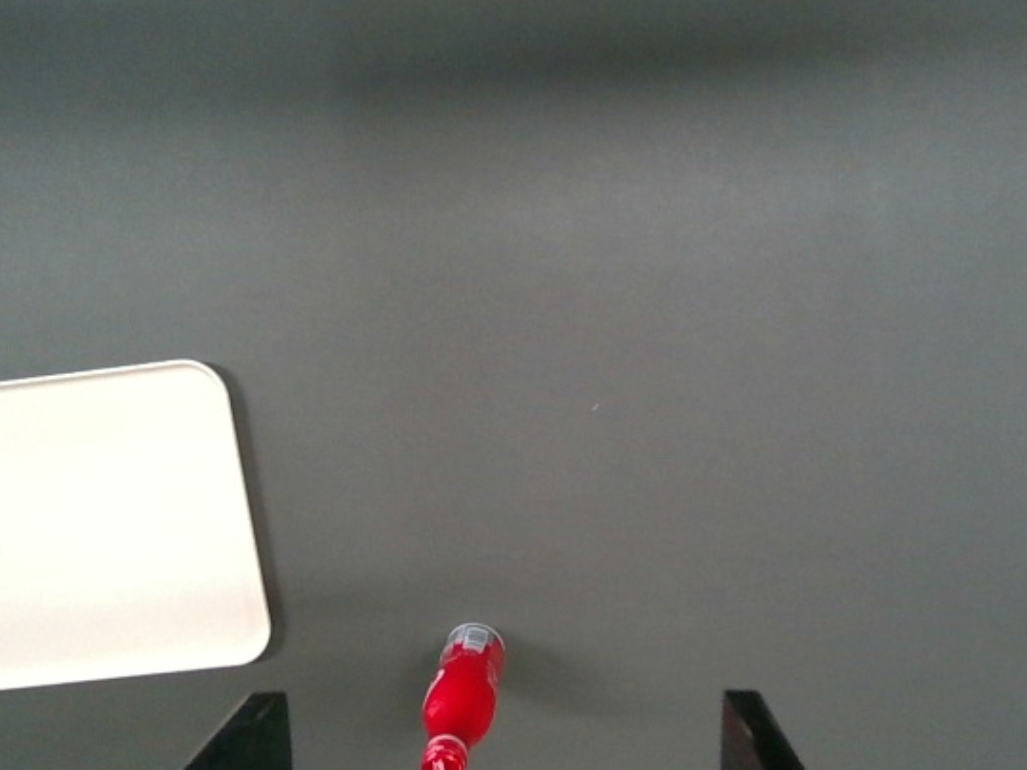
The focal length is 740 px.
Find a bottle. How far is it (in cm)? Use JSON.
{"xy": [462, 698], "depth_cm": 52.4}
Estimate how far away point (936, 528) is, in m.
0.634
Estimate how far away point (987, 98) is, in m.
0.583
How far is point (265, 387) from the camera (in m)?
0.617
